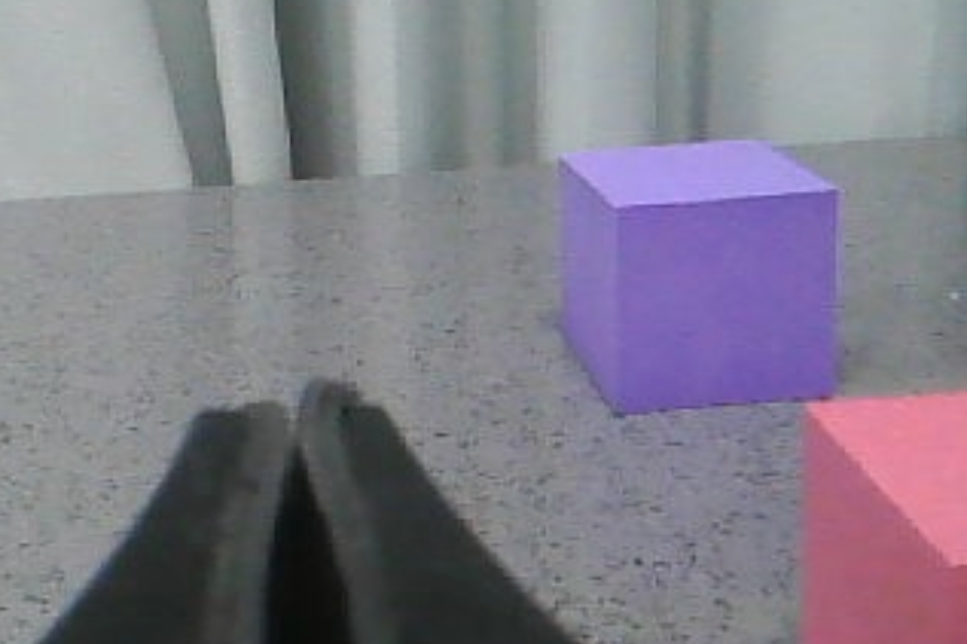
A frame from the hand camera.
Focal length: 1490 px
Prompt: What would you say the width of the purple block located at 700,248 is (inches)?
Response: 3.0 inches.

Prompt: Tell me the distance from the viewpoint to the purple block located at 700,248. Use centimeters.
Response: 40.2 centimeters.

